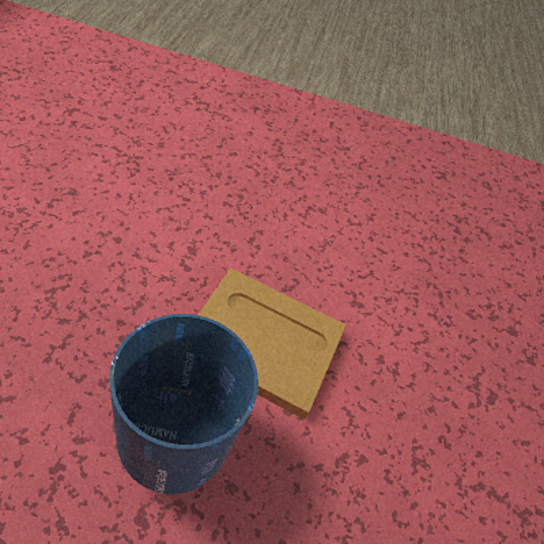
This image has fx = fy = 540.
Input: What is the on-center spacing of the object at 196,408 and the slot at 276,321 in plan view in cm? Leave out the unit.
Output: 11.8
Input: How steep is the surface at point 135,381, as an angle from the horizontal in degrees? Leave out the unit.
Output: 87
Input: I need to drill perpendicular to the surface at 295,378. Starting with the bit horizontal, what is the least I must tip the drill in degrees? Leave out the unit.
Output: 90
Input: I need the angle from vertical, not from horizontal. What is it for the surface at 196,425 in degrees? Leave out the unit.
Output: 90
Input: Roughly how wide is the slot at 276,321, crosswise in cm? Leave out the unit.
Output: 1.9
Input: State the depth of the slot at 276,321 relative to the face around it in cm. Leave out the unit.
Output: 0.4
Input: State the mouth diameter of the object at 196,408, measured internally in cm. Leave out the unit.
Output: 7.9
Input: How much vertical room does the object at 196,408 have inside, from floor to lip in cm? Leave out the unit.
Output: 8.2
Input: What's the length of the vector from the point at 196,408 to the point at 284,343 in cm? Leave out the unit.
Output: 8.4
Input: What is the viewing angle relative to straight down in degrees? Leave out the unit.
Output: 41
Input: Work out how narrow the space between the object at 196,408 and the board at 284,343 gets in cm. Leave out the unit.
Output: 1.9
